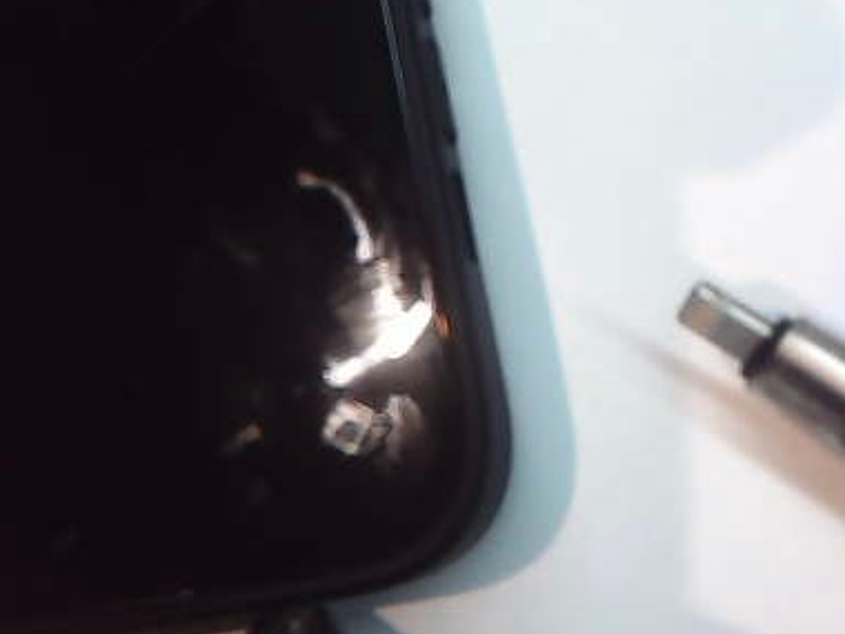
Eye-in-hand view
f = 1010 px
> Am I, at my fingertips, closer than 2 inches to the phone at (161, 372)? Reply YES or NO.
YES
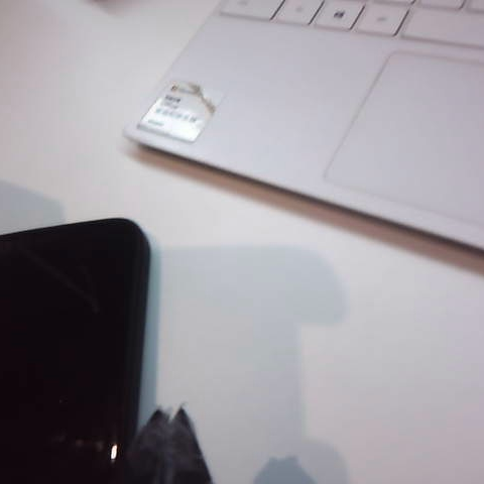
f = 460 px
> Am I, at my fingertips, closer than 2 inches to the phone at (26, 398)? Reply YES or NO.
NO
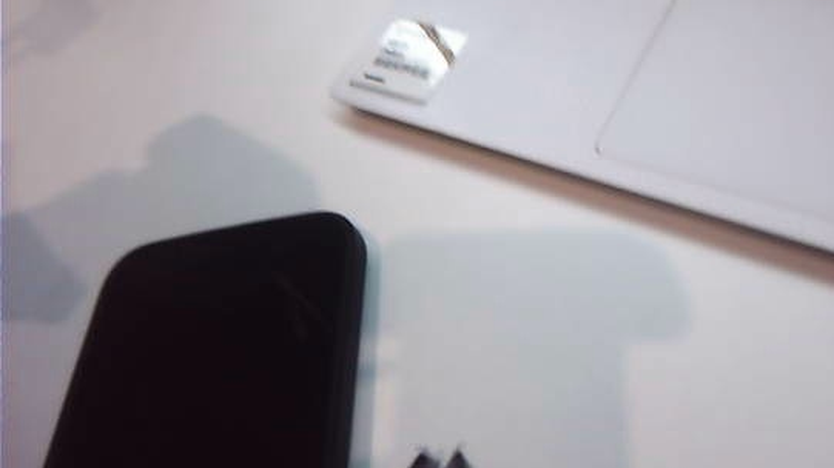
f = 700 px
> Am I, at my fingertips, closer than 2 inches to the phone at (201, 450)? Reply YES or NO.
NO
